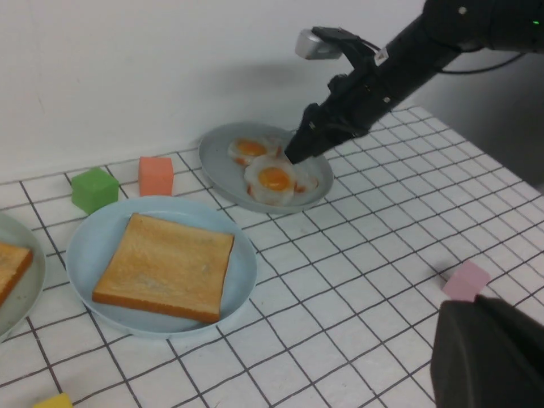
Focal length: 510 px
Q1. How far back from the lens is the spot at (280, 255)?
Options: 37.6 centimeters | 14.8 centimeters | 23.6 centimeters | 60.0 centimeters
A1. 60.0 centimeters

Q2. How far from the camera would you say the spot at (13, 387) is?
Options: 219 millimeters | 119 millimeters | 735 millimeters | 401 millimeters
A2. 401 millimeters

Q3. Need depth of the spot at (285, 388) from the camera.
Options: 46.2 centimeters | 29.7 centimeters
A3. 46.2 centimeters

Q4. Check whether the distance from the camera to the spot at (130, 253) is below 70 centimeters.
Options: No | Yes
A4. Yes

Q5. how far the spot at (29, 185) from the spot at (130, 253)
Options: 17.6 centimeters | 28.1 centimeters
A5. 17.6 centimeters

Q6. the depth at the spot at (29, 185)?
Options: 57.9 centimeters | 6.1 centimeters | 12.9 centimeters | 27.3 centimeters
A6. 57.9 centimeters

